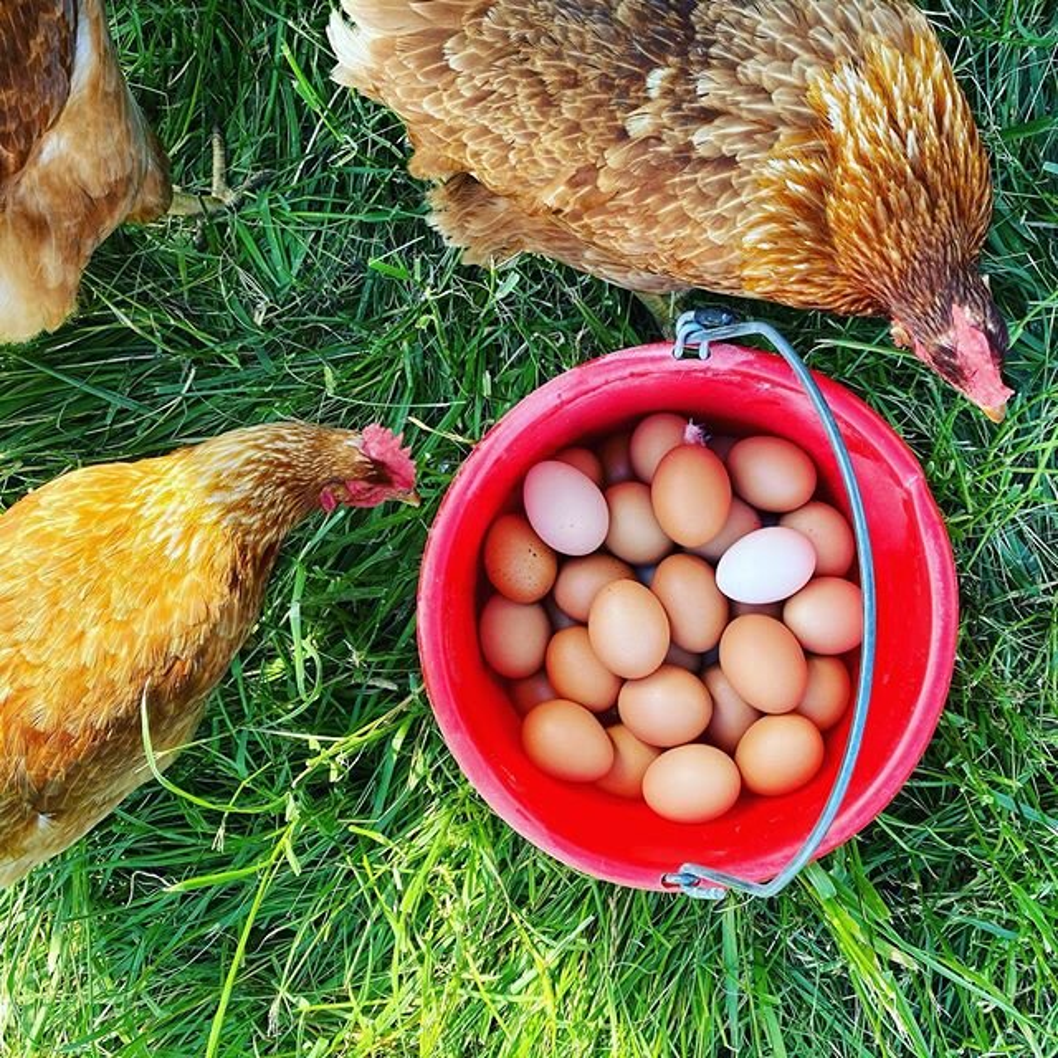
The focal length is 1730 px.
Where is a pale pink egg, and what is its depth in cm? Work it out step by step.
Location: (566, 508)
Opposite edges: (534, 467), (595, 548)
Span in the image = √((595 − 534)² + (548 − 467)²) = 101 px
Physical span ≈ 5.6 cm
Depth = focal length × physical span / span in the image = 1730 × 5.6 / 101 = 95.9 cm
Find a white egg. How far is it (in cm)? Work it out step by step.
Location: (766, 566)
Opposite edges: (716, 582), (814, 549)
Span in the image = √((814 − 716)² + (582 − 549)²) = 103 px
Physical span ≈ 5.6 cm
Depth = focal length × physical span / span in the image = 1730 × 5.6 / 103 = 94.1 cm
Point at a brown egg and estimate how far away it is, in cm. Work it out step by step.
Location: (691, 495)
Opposite edges: (688, 445), (693, 546)
Span in the image = √((693 − 688)² + (546 − 445)²) = 101 px
Physical span ≈ 5.5 cm
Depth = focal length × physical span / span in the image = 1730 × 5.5 / 101 = 94.2 cm
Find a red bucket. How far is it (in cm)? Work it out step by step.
Location: (721, 409)
Opposite edges: (458, 761), (919, 468)
Span in the image = √((919 − 458)² + (761 − 468)²) = 546 px
Physical span ≈ 29.2 cm
Depth = focal length × physical span / span in the image = 1730 × 29.2 / 546 = 92.5 cm
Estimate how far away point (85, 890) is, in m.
1.046
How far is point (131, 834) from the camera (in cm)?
105.0
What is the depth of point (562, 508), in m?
0.950
